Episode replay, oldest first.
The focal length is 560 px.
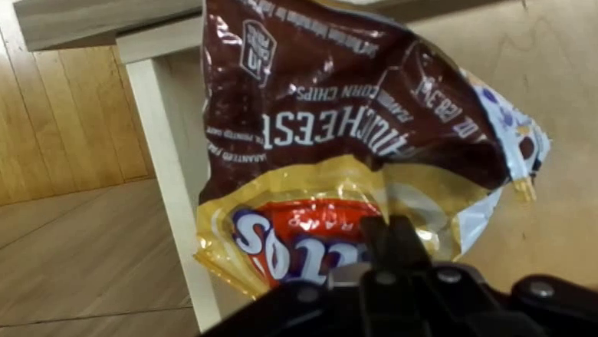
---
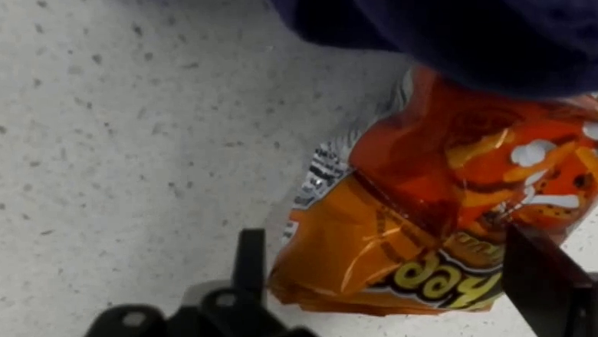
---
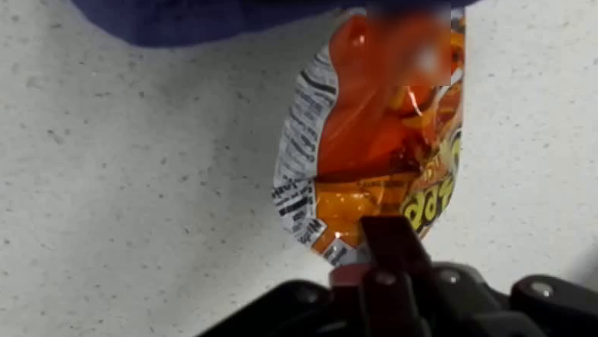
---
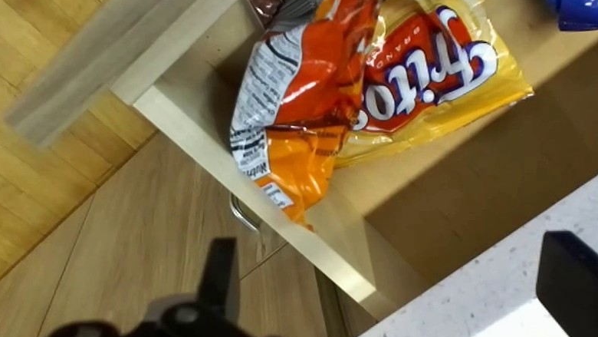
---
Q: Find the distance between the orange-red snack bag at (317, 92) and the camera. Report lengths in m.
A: 0.240 m
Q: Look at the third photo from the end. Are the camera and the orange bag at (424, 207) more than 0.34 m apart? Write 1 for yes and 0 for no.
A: 0
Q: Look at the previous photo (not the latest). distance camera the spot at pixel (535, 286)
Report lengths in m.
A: 0.122 m
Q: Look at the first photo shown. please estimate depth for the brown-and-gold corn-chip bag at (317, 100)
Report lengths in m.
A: 0.158 m
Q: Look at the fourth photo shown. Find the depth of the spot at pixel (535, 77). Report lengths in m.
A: 0.329 m
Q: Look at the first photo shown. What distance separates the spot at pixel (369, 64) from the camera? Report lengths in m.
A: 0.155 m
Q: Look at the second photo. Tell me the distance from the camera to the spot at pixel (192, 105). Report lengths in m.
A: 0.163 m
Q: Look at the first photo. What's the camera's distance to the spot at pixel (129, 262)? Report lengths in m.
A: 0.589 m
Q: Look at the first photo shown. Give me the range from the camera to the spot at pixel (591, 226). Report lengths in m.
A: 0.295 m
